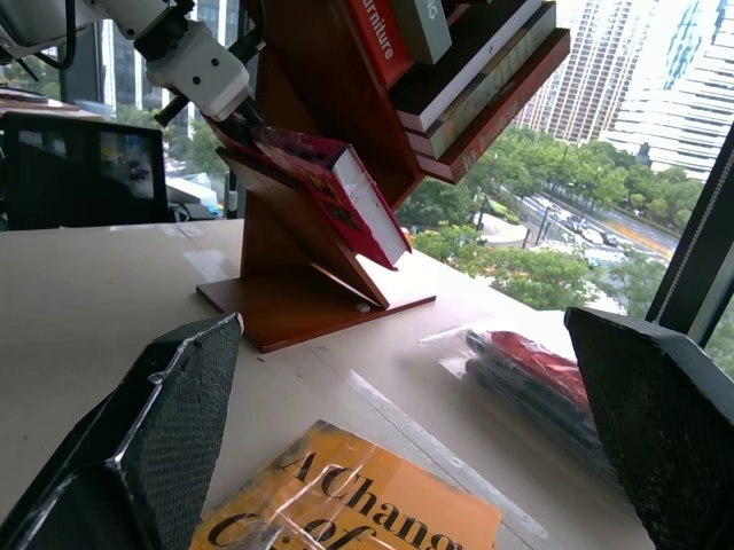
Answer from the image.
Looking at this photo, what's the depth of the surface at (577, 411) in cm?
approximately 37 cm

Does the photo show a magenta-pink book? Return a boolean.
true

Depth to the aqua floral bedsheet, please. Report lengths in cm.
I can't spot any aqua floral bedsheet.

